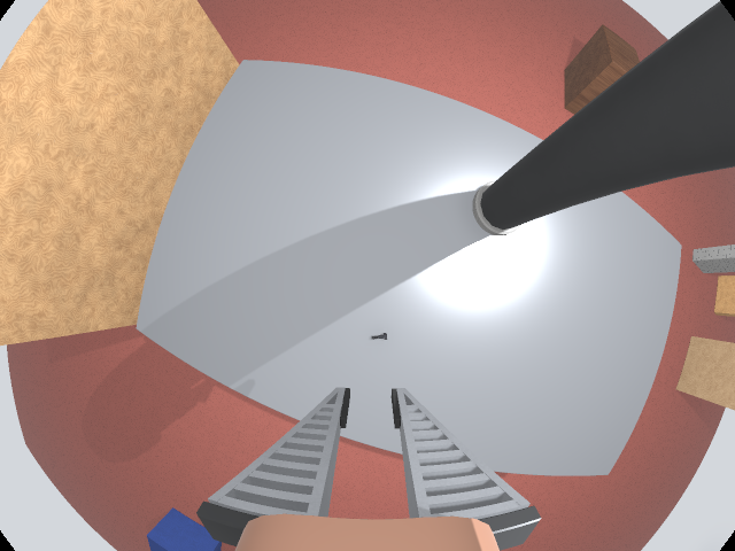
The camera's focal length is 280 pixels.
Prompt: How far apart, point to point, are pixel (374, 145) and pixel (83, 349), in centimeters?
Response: 233.8 centimeters

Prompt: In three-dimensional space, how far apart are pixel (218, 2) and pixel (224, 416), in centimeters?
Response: 297.0 centimeters

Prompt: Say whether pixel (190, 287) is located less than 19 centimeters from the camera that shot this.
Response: no

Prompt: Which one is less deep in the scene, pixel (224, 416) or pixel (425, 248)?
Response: pixel (425, 248)

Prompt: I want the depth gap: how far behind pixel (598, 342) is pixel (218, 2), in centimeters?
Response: 83.5 centimeters

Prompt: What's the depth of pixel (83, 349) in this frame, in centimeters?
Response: 120.6 centimeters

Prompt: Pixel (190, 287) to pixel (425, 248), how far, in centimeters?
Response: 41.7 centimeters

